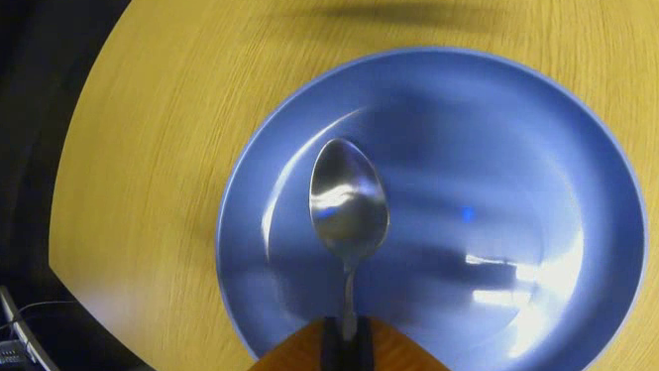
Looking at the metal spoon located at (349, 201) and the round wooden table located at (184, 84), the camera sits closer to the metal spoon.
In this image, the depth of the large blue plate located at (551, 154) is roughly 12.9 cm.
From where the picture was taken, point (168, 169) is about 22.1 cm away.
